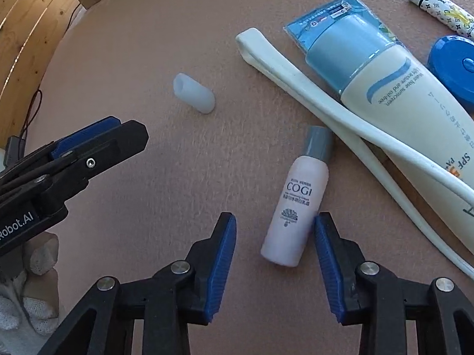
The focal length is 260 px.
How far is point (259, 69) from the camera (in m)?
0.164
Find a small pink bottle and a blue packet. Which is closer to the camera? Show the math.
Small pink bottle: at (297, 208), depth ≈ 11.8 cm
Blue packet: at (314, 22), depth ≈ 15.4 cm
Depths: 11.8 < 15.4
Closer: small pink bottle
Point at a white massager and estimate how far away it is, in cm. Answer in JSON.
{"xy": [356, 132], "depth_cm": 10.9}
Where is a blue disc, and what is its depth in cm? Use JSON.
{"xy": [465, 74], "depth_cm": 10.7}
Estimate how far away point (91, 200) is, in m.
0.201
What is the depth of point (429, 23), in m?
0.137
